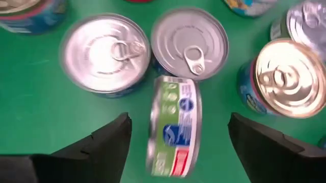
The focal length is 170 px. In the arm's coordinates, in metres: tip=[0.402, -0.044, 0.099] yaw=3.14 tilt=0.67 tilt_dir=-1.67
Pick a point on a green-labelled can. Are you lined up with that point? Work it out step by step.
Green-labelled can: at (174, 133)
Going straight down, the gripper lands at: (178, 123)
Error right in the image ≈ -0.003 m
Error up in the image ≈ -0.007 m
Image right, in the arm's axes = (cos(yaw), sin(yaw)) = (cos(3.14), sin(3.14)) = (-1.000, 0.002)
Image up, in the arm's axes = (-sin(yaw), cos(yaw)) = (-0.002, -1.000)
Move = error right × image right + error up × image up = -0.003 × (-1.000, 0.002) + (-0.007) × (-0.002, -1.000) = (0.003, 0.007) m
Target = tip + move = (0.402, -0.044) + (0.003, 0.007) = (0.405, -0.037) m
Distance to move = √(0.003² + 0.007²) = 0.008 m
Lined up (within 0.02 m)? 0.008 < 0.02, so yes
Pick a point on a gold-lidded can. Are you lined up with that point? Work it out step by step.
Gold-lidded can: at (288, 77)
Going straight down, the gripper lands at: (178, 123)
Error right in the image ≈ 0.131 m
Error up in the image ≈ 0.057 m
Image right, in the arm's axes = (cos(yaw), sin(yaw)) = (cos(3.14), sin(3.14)) = (-1.000, 0.002)
Image up, in the arm's axes = (-sin(yaw), cos(yaw)) = (-0.002, -1.000)
Move = error right × image right + error up × image up = 0.131 × (-1.000, 0.002) + 0.057 × (-0.002, -1.000) = (-0.131, -0.057) m
Target = tip + move = (0.402, -0.044) + (-0.131, -0.057) = (0.271, -0.101) m
Distance to move = √((-0.131)² + (-0.057)²) = 0.143 m
Lined up (within 0.02 m)? 0.143 ≥ 0.02, so no
